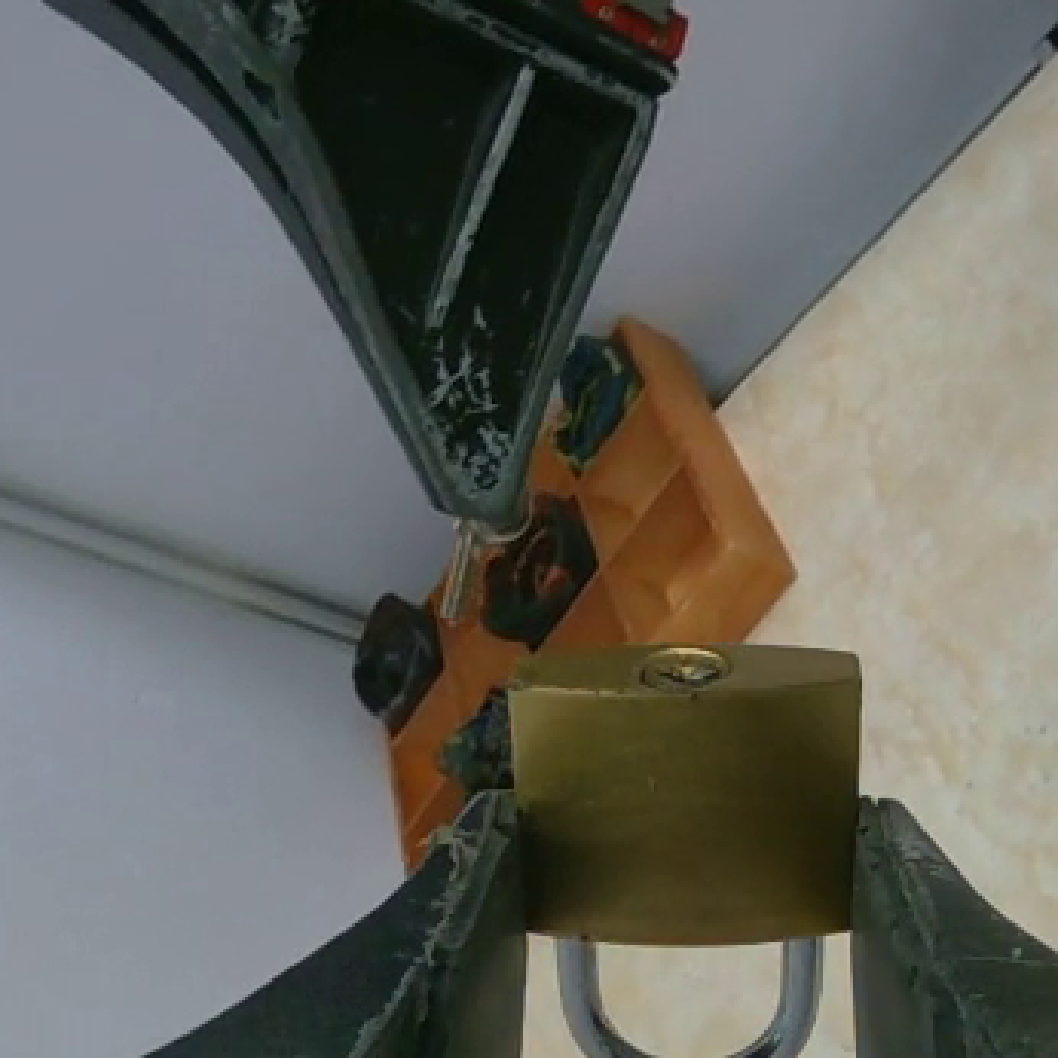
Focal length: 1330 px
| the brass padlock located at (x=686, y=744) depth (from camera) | 133 millimetres |
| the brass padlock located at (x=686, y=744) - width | 35 millimetres |
